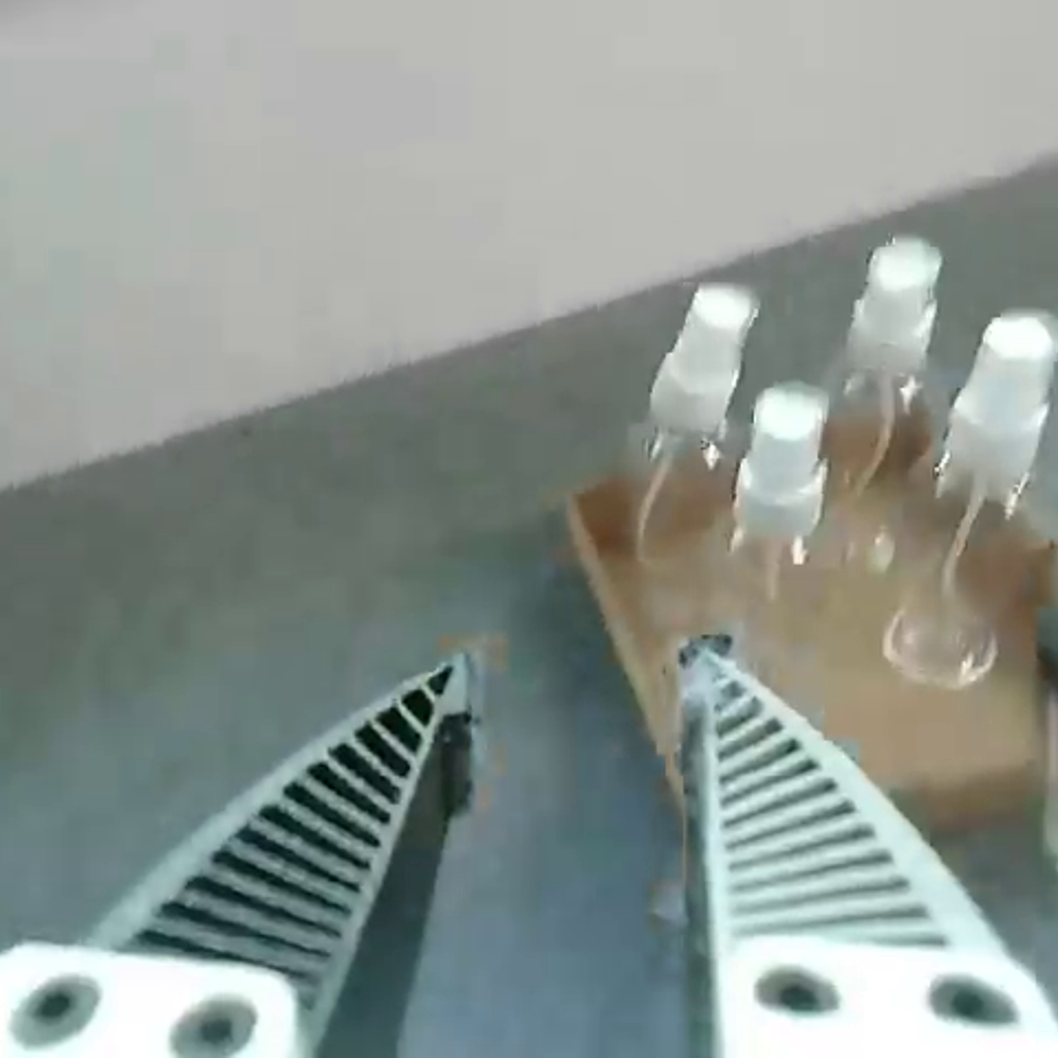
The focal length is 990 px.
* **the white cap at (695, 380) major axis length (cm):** 4.4
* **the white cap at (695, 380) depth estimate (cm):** 28.5
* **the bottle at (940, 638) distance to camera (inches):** 14.1
